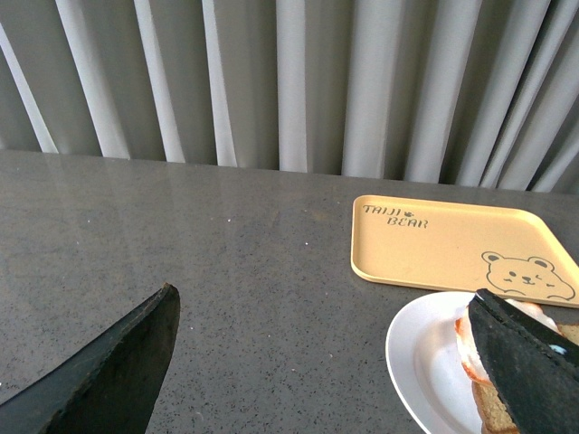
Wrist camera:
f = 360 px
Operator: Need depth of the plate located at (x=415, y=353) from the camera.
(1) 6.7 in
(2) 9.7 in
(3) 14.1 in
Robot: (3) 14.1 in
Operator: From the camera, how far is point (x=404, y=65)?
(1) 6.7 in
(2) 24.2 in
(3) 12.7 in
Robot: (2) 24.2 in
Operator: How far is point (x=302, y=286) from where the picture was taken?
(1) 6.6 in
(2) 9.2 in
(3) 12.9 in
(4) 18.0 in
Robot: (4) 18.0 in
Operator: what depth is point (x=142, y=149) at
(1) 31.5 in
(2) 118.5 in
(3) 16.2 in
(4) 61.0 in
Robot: (1) 31.5 in
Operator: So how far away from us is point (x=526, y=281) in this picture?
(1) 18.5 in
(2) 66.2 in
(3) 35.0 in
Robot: (1) 18.5 in
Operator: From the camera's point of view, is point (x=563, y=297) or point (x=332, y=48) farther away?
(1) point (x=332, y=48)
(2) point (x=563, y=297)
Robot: (1) point (x=332, y=48)
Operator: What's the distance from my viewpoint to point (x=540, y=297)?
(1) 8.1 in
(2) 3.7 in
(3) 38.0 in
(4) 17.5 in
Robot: (4) 17.5 in
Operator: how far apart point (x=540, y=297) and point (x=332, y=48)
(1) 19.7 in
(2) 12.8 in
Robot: (1) 19.7 in
